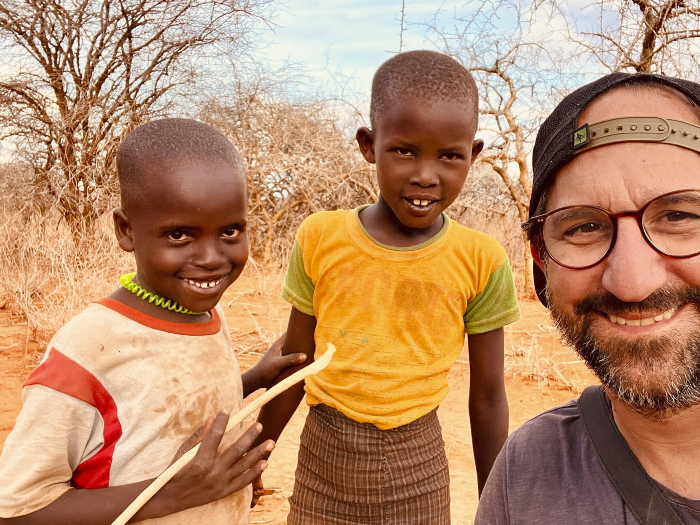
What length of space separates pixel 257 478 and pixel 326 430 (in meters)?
0.31

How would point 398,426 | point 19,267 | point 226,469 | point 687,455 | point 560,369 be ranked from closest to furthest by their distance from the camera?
point 687,455
point 226,469
point 398,426
point 560,369
point 19,267

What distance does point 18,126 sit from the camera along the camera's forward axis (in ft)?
33.8

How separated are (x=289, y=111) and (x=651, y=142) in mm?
10761

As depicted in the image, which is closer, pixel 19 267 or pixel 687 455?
pixel 687 455

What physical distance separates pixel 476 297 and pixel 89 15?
10576mm

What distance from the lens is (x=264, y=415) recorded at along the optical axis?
214 centimetres

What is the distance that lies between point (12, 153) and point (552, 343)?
863cm

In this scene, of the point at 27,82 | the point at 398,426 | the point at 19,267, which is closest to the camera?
the point at 398,426

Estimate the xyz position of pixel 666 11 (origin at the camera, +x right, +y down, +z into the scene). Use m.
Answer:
(2.22, -1.76, 4.22)

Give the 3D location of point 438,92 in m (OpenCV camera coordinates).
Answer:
(0.27, -0.52, 1.90)

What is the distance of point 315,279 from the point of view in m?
2.00

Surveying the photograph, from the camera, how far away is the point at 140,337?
150cm

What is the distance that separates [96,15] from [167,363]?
34.9 ft

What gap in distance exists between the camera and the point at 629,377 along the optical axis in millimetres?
1210

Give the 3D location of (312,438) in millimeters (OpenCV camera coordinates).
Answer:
(-118, 575, 2057)

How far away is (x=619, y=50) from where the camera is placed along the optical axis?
4795 mm

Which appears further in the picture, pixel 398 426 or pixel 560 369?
pixel 560 369

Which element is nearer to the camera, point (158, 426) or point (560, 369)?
point (158, 426)

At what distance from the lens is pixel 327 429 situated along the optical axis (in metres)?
1.99

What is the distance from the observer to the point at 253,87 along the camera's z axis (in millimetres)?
11596

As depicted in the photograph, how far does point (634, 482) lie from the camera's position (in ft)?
3.77

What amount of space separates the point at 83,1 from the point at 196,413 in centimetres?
1088
